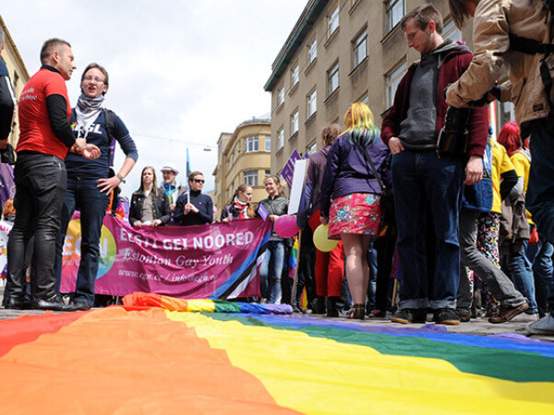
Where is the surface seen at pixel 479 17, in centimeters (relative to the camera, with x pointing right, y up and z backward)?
(108, 101, -285)

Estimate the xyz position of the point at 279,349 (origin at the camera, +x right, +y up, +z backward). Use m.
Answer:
(0.01, -0.50, -1.85)

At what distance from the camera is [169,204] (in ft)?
27.1

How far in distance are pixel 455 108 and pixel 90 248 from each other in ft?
10.5

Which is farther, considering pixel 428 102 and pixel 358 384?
pixel 428 102

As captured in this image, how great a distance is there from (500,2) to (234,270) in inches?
219

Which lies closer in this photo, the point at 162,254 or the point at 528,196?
the point at 528,196

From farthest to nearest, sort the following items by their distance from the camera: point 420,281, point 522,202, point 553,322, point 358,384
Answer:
point 522,202 → point 420,281 → point 553,322 → point 358,384

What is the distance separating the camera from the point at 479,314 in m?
5.92

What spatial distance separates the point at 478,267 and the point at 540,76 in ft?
6.27

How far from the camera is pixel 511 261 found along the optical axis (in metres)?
5.48

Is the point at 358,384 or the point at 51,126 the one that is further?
the point at 51,126

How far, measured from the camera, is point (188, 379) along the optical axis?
4.29 ft

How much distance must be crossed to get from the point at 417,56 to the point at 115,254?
39.6ft

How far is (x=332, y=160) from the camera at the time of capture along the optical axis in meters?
4.73

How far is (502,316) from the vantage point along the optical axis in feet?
12.4

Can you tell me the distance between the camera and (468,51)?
12.6 ft

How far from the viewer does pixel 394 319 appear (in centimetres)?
372

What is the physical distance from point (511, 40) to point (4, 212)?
8879 millimetres

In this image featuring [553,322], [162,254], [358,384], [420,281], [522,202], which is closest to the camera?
[358,384]

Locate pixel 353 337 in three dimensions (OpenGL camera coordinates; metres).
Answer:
(0.35, -0.60, -2.45)

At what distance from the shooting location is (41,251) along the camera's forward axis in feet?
13.5

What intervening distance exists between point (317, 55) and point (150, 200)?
21411 mm
